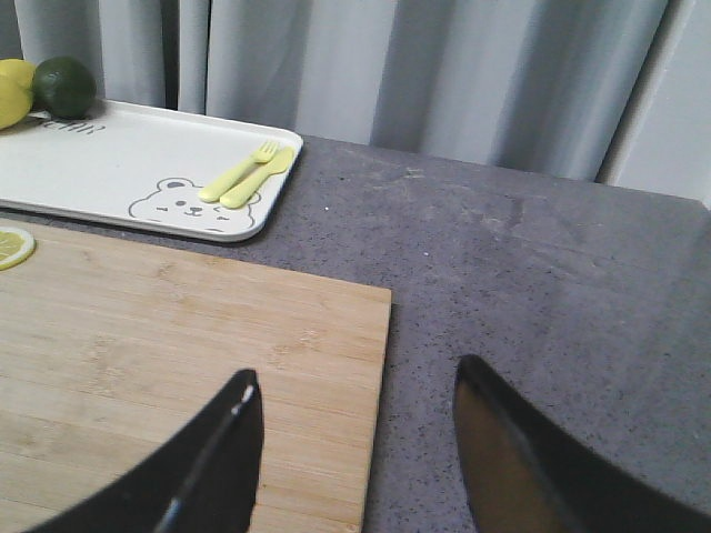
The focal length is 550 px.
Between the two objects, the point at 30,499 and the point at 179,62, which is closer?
the point at 30,499

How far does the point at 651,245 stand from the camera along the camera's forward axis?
1.932 ft

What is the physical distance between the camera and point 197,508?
7.0cm

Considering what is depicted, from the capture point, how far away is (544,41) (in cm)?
66.2

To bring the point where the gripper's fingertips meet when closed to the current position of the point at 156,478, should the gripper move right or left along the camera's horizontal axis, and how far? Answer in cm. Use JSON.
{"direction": "left", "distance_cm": 2.9}

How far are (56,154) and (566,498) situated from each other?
62.3 cm

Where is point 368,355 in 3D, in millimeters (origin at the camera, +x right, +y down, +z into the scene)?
(11, 69, 367)

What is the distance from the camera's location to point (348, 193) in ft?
1.98

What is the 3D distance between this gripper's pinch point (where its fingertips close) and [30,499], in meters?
0.23

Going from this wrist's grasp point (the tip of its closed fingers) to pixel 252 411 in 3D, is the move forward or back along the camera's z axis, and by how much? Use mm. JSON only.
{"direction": "back", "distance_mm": 19}

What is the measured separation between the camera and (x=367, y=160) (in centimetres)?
68.8

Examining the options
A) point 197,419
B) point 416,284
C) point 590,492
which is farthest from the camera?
point 416,284

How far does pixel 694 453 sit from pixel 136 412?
345 millimetres

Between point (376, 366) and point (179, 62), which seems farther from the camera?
point (179, 62)

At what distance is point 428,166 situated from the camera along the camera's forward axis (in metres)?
0.70

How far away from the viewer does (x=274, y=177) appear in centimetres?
59.9

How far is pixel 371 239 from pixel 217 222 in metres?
0.15

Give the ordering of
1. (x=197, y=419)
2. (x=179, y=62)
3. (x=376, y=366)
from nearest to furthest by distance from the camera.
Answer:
(x=197, y=419) → (x=376, y=366) → (x=179, y=62)

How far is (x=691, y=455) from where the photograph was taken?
1.150 feet

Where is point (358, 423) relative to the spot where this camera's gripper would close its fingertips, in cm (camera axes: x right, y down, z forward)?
(0.1, 6.7, 20.2)

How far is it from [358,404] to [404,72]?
0.49 meters

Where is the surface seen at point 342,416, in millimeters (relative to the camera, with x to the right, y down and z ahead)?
(-5, 96, 321)

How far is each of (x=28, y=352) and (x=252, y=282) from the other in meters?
0.15

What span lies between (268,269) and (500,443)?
36.1 centimetres

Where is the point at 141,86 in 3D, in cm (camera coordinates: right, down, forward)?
(-27.9, -22.2, 73.1)

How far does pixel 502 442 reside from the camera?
0.08 meters

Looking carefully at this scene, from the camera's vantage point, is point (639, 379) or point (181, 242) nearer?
point (639, 379)
